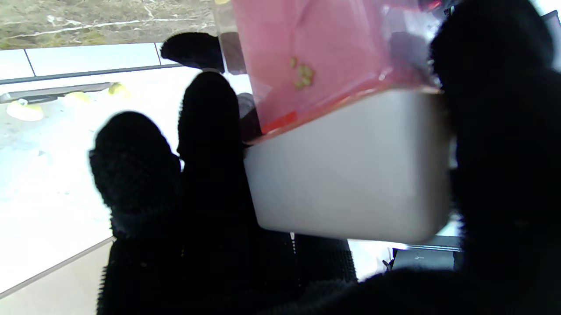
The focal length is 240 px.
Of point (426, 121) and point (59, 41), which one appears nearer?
point (426, 121)

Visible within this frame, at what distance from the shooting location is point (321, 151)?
0.223 feet

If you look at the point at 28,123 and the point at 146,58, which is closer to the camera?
the point at 28,123

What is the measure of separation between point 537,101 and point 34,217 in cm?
61.5

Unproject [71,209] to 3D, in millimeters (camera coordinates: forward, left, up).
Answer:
(453, 384, -102)

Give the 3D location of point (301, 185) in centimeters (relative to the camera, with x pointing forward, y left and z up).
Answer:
(7.4, -0.9, -0.9)

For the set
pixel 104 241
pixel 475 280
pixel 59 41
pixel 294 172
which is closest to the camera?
pixel 475 280

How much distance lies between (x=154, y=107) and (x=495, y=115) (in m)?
0.63

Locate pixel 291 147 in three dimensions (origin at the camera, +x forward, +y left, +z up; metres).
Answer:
(0.076, -0.006, 0.003)

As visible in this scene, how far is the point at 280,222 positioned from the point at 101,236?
0.54 metres

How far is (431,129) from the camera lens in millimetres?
54

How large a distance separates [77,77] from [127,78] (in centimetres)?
9.0

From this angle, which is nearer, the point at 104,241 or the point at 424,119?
the point at 424,119

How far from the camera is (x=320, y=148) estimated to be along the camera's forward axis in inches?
2.68

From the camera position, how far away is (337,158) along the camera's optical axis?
2.54 inches

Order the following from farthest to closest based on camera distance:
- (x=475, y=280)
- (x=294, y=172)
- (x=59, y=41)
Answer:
(x=59, y=41), (x=294, y=172), (x=475, y=280)

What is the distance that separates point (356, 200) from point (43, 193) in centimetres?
57.8

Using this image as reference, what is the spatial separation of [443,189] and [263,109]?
62 mm

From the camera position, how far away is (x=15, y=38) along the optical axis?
340 mm

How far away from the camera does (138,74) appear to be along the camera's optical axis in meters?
0.55

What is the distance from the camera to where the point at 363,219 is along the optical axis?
0.200 ft

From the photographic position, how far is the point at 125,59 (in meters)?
0.52

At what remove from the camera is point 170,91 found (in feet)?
1.96
